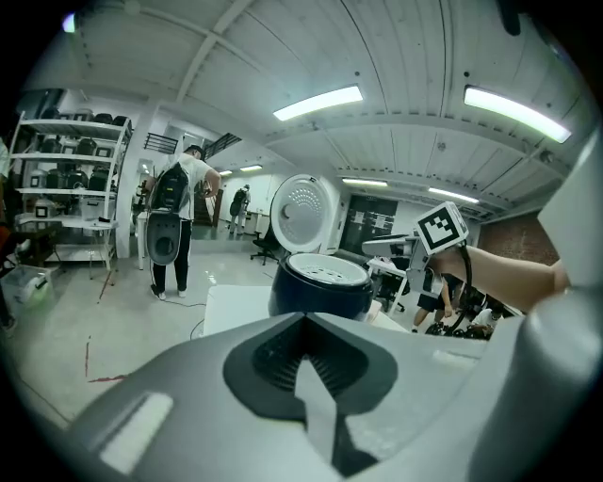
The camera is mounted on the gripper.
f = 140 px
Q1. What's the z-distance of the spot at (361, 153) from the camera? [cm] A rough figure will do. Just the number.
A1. 272

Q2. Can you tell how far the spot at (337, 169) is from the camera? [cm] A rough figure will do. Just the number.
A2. 389

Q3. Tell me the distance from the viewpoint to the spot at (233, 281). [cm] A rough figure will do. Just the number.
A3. 196

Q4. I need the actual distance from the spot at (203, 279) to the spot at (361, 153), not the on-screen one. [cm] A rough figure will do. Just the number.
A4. 380

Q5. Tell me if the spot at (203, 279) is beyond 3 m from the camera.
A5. no

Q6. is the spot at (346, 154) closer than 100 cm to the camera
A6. no

